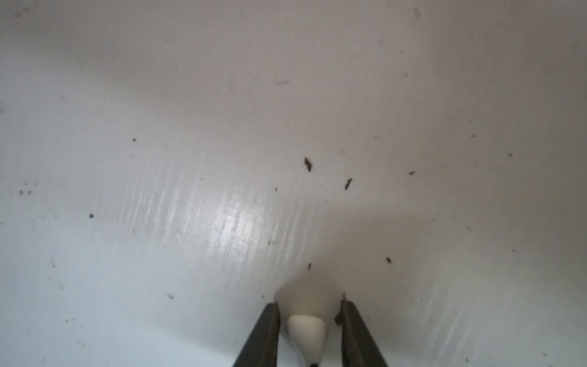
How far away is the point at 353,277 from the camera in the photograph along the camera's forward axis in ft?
0.31

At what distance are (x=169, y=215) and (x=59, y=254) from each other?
0.05m

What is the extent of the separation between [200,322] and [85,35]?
0.356ft

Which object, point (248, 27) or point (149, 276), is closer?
point (248, 27)

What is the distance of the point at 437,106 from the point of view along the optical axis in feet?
0.26

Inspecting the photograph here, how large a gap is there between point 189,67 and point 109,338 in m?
0.11

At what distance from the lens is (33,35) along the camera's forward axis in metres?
0.09

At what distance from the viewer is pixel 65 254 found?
4.07 inches

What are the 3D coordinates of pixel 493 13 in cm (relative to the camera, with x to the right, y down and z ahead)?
(6.4, -5.1, 7.2)

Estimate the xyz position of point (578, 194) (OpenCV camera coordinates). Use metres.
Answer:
(0.100, 0.004, 0.077)

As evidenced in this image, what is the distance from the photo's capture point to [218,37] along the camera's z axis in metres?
0.08

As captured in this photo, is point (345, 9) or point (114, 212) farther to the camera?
point (114, 212)

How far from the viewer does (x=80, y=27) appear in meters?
0.09

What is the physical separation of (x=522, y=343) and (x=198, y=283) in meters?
0.13

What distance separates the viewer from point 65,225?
10.1 cm

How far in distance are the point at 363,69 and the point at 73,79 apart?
102 mm

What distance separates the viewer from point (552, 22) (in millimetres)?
70

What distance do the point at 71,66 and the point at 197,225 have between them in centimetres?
6.8

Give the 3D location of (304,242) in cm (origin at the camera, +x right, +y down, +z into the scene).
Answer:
(0.5, 2.1, 9.4)

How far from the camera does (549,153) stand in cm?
7.6
